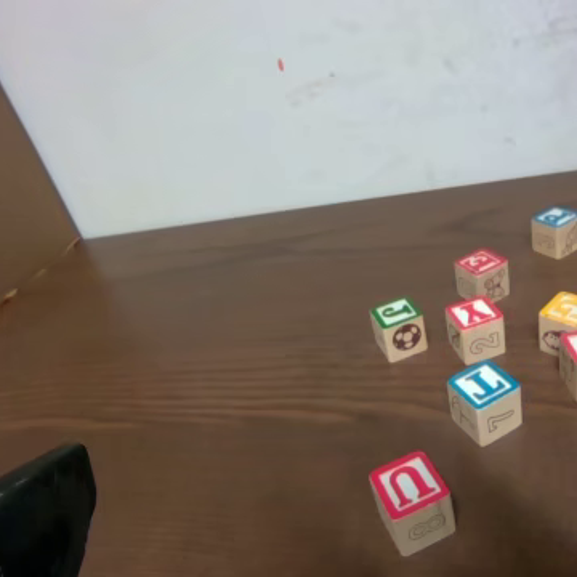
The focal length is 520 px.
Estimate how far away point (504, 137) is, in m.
0.563
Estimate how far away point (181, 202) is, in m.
0.675
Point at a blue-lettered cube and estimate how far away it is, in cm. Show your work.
Location: (558, 221)
Edges: (556, 207), (556, 257)
Span in the image = 257 − 207 = 50 px
Physical span ≈ 4.2 cm
Depth = focal length × physical span ÷ span in the image = 520 × 4.2 ÷ 50 = 43.7 cm
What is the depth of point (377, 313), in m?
0.369
